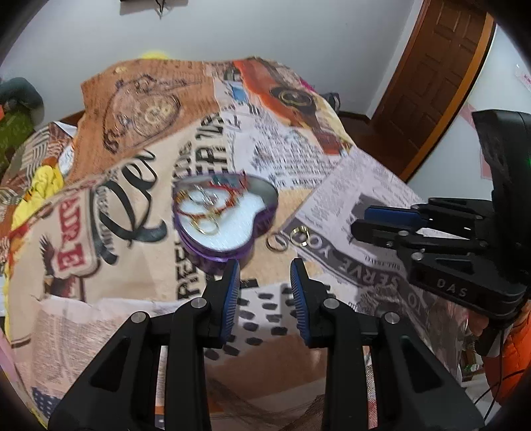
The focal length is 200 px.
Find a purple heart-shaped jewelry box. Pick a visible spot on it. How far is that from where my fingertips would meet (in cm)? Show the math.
Where the fingertips would meet: pixel (265, 266), depth ≈ 13.1 cm
Purple heart-shaped jewelry box: pixel (229, 247), depth ≈ 14.1 cm
Ahead = object depth − fingertip depth = 14.1 − 13.1 = 1.0 cm
Right of the fingertips ≈ -2.5 cm
Down from the fingertips ≈ -1.1 cm
Total distance = √(ahead² + right² + down²) = √(1.0² + (-2.5)² + (-1.1)²) = 2.9 cm
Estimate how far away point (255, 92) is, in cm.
54.4
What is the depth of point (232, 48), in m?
0.990
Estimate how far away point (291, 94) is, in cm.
57.5
